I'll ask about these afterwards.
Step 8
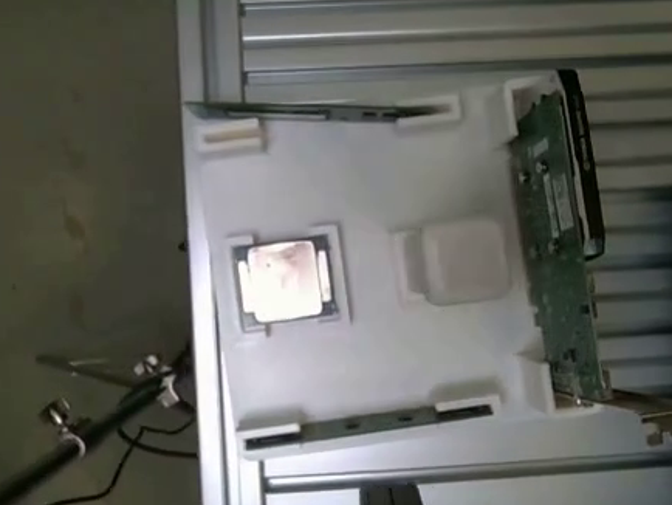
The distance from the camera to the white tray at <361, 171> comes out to 34.9cm.
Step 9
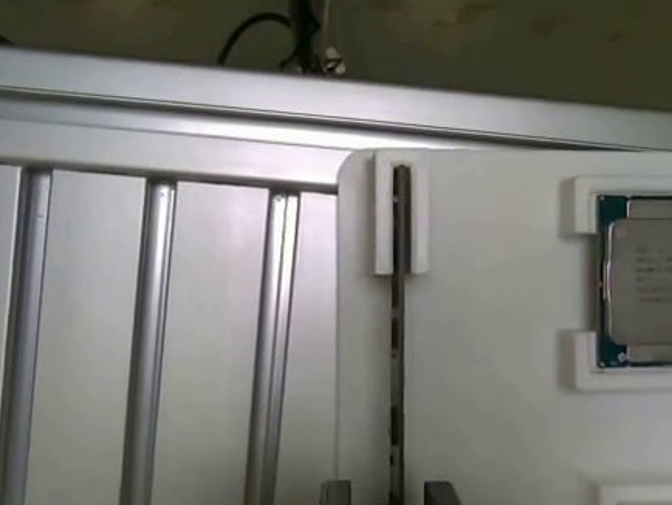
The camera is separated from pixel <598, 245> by 18.1cm.
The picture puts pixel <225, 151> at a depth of 19.8cm.
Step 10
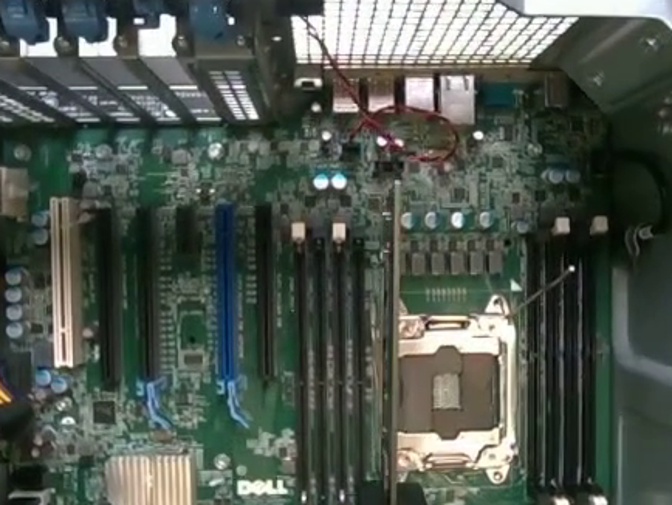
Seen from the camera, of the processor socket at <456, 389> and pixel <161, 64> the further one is the processor socket at <456, 389>.
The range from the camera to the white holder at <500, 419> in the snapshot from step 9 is 18.8cm.
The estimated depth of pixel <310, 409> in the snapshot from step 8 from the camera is 34.6cm.
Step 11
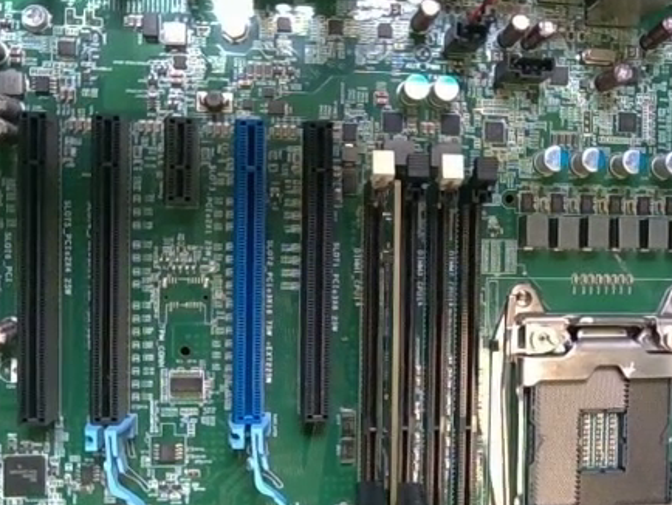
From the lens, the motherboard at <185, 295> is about 18.9cm away.
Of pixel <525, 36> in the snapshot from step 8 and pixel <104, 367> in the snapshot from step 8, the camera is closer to pixel <525, 36> in the snapshot from step 8.
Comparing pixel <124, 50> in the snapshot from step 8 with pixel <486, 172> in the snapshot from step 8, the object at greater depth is pixel <124, 50> in the snapshot from step 8.
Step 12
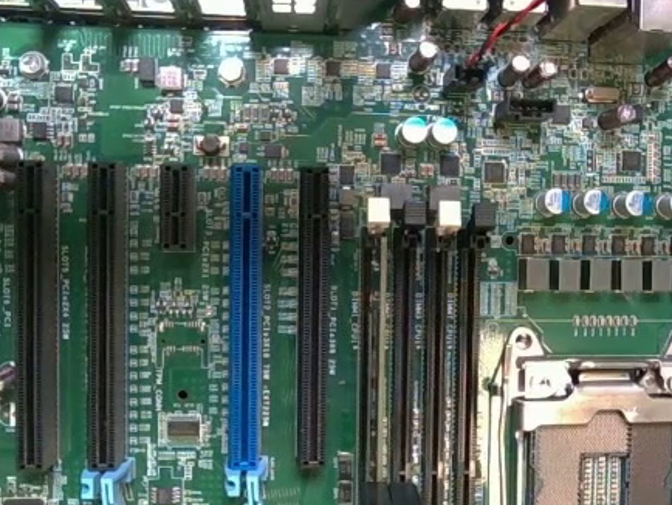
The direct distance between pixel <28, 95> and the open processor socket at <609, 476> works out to 22.0cm.
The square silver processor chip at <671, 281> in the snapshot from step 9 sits 17.8cm from the camera.
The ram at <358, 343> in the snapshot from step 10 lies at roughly 32.7cm from the camera.
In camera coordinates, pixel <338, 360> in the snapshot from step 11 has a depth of 19.4cm.
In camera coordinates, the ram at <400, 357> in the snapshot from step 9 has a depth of 18.3cm.
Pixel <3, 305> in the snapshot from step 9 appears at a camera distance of 19.4cm.
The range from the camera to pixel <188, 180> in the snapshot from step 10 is 32.7cm.
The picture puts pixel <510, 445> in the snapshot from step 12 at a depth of 19.4cm.
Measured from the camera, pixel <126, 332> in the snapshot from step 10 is 32.5cm away.
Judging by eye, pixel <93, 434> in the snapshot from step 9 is 19.4cm from the camera.
